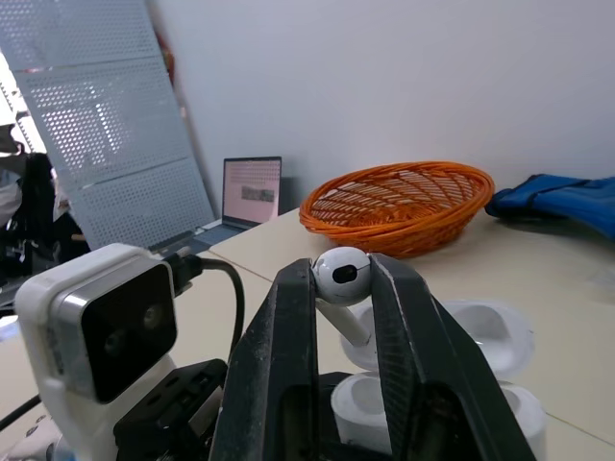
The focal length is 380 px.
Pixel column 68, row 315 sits 4.7 inches from the camera.
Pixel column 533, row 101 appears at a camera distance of 20.2 inches.
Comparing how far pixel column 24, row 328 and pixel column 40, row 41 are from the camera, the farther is pixel column 40, row 41.
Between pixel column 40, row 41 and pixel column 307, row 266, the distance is 53.6 inches.
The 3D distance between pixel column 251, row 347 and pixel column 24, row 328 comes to 4.3 inches.
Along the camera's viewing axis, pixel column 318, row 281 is 3.8 inches out.
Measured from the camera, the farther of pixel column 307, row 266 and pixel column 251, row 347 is pixel column 307, row 266.
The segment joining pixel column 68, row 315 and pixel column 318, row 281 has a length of 3.4 inches.
